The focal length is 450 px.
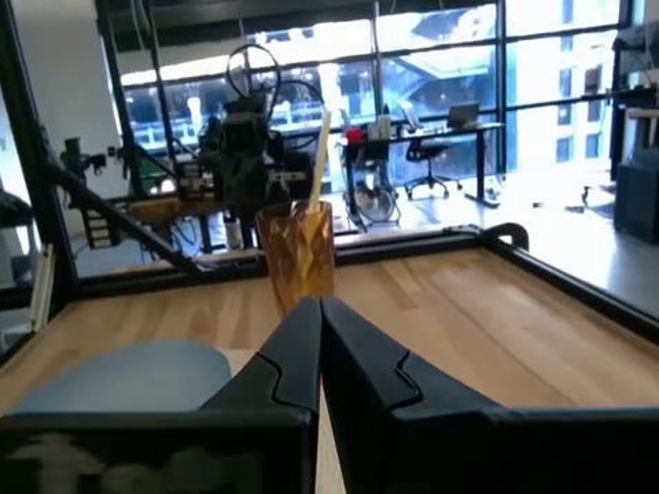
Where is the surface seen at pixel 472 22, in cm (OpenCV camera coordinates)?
(140.3, -221.6, 454.3)

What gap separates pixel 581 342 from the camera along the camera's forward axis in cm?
48.4

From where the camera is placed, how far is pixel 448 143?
4688mm

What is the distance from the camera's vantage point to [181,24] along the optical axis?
13.889ft

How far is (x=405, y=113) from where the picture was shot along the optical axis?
15.451ft

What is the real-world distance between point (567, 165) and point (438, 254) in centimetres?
466.0

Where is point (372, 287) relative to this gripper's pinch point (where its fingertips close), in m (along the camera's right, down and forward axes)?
(0.063, 0.042, 0.567)

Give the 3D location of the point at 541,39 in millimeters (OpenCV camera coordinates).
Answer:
(2059, -2034, 4562)

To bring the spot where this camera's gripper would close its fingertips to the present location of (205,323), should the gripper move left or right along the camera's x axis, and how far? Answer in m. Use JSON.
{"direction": "left", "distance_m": 0.172}

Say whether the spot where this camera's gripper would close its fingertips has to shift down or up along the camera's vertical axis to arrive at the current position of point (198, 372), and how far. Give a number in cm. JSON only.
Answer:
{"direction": "down", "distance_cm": 9.6}

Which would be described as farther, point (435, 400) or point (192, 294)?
point (192, 294)

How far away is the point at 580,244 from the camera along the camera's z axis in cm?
328.0

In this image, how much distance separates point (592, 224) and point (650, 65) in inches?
48.60

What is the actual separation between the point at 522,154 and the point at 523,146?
0.08 metres

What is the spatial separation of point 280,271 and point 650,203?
3.32m

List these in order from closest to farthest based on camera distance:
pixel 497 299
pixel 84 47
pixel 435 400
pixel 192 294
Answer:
1. pixel 435 400
2. pixel 497 299
3. pixel 192 294
4. pixel 84 47

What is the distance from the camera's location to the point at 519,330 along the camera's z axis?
0.52 m

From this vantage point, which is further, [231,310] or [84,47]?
[84,47]

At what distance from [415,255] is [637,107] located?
3.75m

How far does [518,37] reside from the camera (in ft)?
14.95

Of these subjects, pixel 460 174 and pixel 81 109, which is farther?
pixel 460 174

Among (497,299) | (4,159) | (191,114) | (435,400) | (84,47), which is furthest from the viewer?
(191,114)

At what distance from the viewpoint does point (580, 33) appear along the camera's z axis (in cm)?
454.8

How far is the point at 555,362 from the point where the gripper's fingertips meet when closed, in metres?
0.42

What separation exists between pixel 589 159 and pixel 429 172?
1614mm

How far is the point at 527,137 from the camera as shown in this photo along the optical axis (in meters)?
4.77

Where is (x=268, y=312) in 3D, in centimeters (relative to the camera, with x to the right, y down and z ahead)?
(-8.6, 9.1, 61.9)
